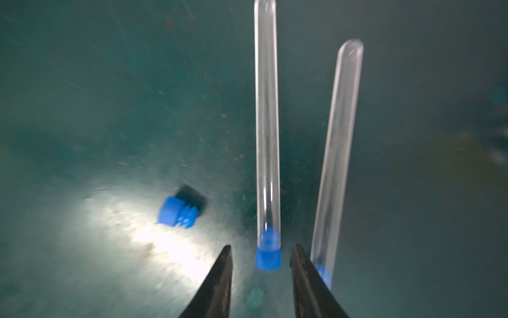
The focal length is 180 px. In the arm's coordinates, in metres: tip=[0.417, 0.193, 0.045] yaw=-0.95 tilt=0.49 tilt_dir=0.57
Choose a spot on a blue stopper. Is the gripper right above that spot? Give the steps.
Blue stopper: at (177, 214)
Where the gripper would land: (259, 234)
Error right in the picture ≈ -0.051 m
Error up in the picture ≈ 0.016 m
Picture right, in the arm's axes = (cos(yaw), sin(yaw)) = (cos(-0.95), sin(-0.95)) = (0.582, -0.813)
Picture up, in the arm's axes = (-sin(yaw), cos(yaw)) = (0.813, 0.582)
Move = error right × picture right + error up × picture up = -0.051 × (0.582, -0.813) + 0.016 × (0.813, 0.582) = (-0.017, 0.051) m
New position = tip + move = (0.417, 0.193) + (-0.017, 0.051) = (0.400, 0.244) m
Distance to move = √((-0.017)² + 0.051²) = 0.054 m
Lined up (within 0.02 m)? 0.054 ≥ 0.02, so no
